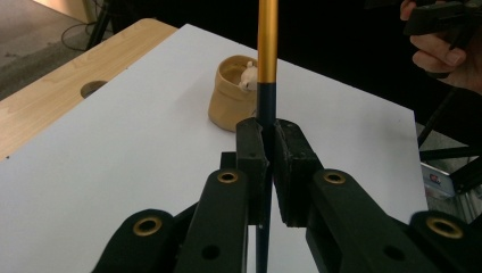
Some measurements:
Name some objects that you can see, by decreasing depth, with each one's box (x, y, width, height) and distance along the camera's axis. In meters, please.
- tan ceramic pot: [208, 55, 49, 77]; 0.322 m
- white animal figurine: [239, 61, 19, 31]; 0.287 m

